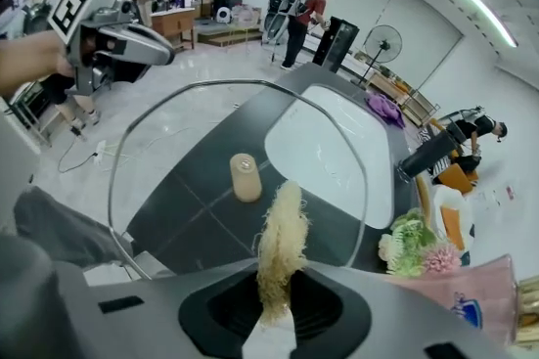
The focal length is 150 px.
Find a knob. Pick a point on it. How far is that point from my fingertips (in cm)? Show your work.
Where the fingertips would meet: pixel (272, 255), depth ≈ 10.7 cm
Knob: pixel (245, 178), depth ≈ 18.4 cm
Ahead = object depth − fingertip depth = 18.4 − 10.7 = 7.7 cm
Right of the fingertips ≈ -4.0 cm
Down from the fingertips ≈ -6.3 cm
Total distance = √(ahead² + right² + down²) = √(7.7² + (-4.0)² + (-6.3)²) = 10.7 cm
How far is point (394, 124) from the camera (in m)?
0.475
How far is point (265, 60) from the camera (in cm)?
219.5
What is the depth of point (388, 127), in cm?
45.0
